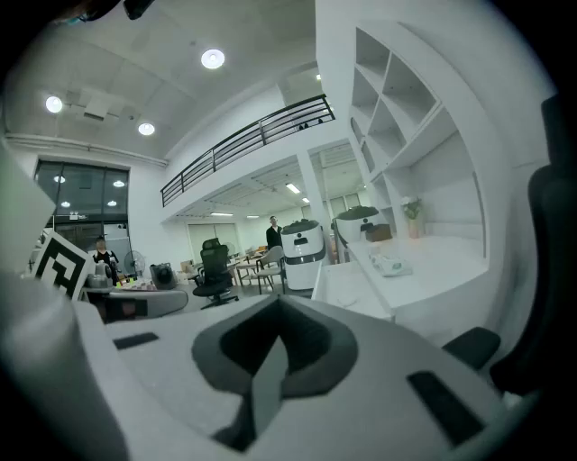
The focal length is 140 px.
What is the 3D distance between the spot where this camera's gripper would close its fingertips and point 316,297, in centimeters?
44.9

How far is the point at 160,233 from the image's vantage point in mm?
3922

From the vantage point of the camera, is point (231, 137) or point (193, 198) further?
point (193, 198)

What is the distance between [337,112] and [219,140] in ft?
9.523

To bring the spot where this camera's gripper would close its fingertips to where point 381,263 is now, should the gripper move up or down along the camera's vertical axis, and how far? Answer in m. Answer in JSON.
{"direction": "down", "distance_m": 0.064}

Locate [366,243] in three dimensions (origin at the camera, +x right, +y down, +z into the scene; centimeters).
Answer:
(67.8, 10.0, 99.8)

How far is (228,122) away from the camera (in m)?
2.945

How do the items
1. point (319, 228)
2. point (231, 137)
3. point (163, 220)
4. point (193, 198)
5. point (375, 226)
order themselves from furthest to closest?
1. point (163, 220)
2. point (193, 198)
3. point (231, 137)
4. point (319, 228)
5. point (375, 226)

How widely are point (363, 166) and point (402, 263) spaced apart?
1963 millimetres

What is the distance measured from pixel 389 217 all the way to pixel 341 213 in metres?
0.650

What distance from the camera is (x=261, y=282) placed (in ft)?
9.834

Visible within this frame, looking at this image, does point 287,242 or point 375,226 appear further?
point 287,242

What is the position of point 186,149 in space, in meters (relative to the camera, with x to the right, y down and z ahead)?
(-3.133, -2.650, 3.491)

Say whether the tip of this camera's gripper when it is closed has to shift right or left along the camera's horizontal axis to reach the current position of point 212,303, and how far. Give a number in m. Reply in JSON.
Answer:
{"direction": "left", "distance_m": 1.079}

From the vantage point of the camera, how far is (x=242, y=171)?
8.798 feet

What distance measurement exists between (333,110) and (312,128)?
2.389 feet

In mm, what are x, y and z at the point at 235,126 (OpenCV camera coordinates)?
(-1193, -2675, 2869)

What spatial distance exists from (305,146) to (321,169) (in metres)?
1.452

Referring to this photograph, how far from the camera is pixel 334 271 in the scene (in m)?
0.842

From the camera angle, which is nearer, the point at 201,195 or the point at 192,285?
the point at 201,195

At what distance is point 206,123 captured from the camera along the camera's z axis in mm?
3130

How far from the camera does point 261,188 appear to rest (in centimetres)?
380.3

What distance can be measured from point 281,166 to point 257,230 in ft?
9.576

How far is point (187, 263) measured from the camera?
15.381 feet

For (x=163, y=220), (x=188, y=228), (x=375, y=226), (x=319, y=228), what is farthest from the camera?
(x=188, y=228)

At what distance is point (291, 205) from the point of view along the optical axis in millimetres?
4993

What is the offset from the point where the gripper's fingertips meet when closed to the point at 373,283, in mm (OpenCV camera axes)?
(326, 130, 302)
